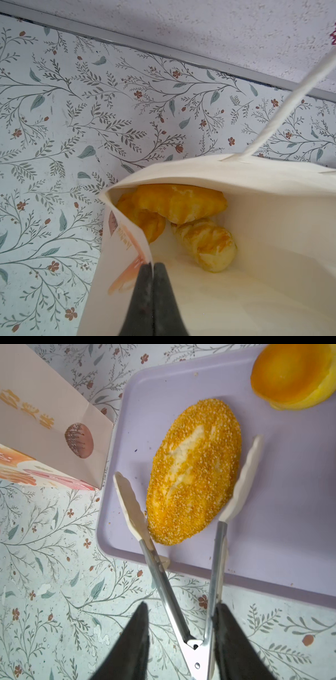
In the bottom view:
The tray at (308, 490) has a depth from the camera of 18 cm.
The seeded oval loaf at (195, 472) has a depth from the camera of 18 cm.
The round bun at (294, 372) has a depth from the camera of 16 cm.
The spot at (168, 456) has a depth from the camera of 20 cm.
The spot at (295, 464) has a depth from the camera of 19 cm.
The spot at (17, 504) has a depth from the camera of 39 cm.
